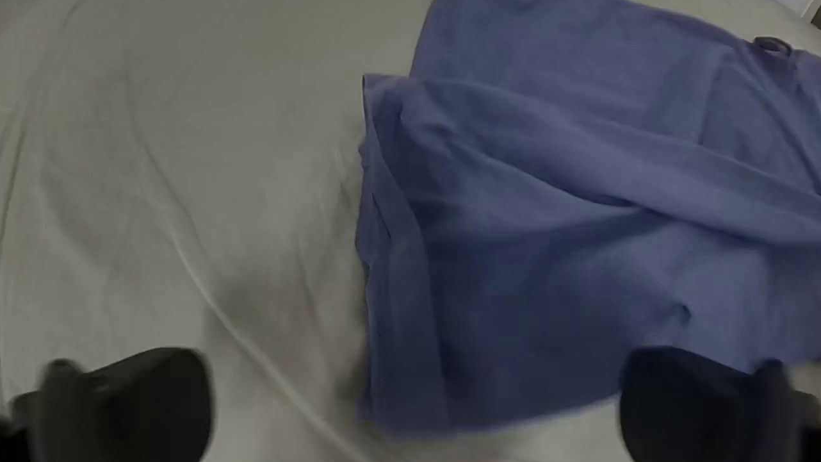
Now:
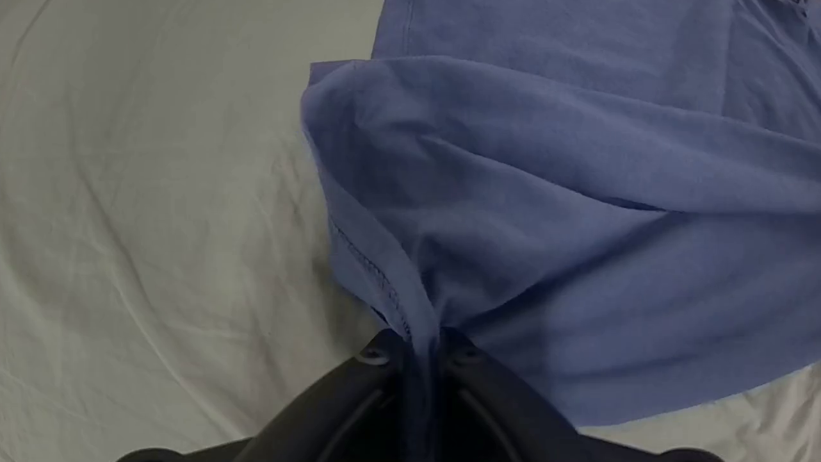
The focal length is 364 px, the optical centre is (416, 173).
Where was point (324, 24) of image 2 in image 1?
[371, 41]
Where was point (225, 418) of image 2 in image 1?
[263, 355]
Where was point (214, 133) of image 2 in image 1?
[272, 120]
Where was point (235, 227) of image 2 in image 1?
[290, 197]
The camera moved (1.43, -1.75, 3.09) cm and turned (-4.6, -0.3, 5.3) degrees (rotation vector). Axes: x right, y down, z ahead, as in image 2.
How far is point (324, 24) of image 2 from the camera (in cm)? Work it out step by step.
In image 1: (371, 41)
Lens distortion: too large to triangulate
Depth by eye ≈ 19.1 cm
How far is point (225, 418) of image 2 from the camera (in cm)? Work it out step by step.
In image 1: (263, 355)
Lens distortion: too large to triangulate
Depth by eye ≈ 9.6 cm
